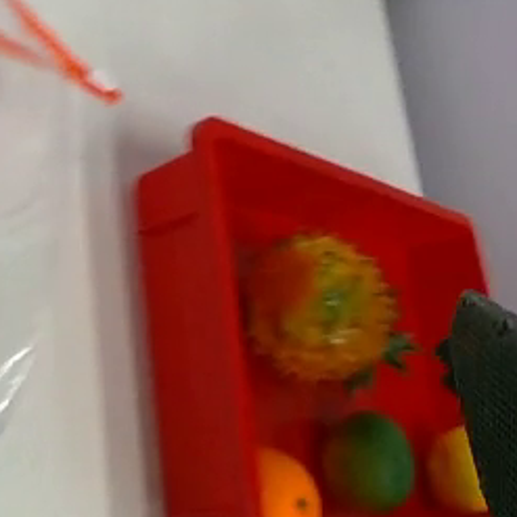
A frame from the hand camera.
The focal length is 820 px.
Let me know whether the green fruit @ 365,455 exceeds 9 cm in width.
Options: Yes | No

No

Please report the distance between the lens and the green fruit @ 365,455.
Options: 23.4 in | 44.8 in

23.4 in

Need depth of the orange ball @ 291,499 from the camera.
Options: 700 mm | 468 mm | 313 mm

468 mm

